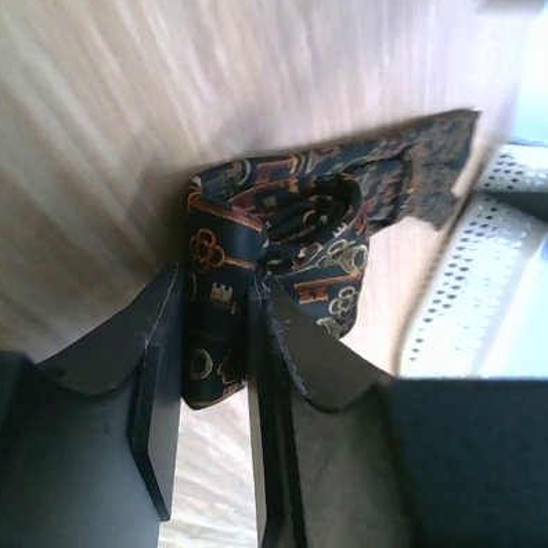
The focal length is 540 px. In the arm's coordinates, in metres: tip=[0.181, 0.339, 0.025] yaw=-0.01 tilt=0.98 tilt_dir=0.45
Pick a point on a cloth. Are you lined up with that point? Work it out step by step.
Cloth: pixel (295, 216)
Spot straight below the gripper: (173, 261)
Offset right in the picture ≈ 0.042 m
Offset up in the picture ≈ 0.001 m
Picture right, in the arm's axes = (cos(yaw), sin(yaw)) = (cos(-0.01), sin(-0.01)) = (1.000, -0.010)
Picture up, in the arm's axes = (-sin(yaw), cos(yaw)) = (0.010, 1.000)
Move = offset right × picture right + offset up × picture up = 0.042 × (1.000, -0.010) + 0.001 × (0.010, 1.000) = (0.042, 0.001) m
Goal = tip + move = (0.181, 0.339) + (0.042, 0.001) = (0.223, 0.340) m
Length of the move = √(0.042² + 0.001²) = 0.042 m
Lined up (within 0.02 m)? 0.042 ≥ 0.02, so no
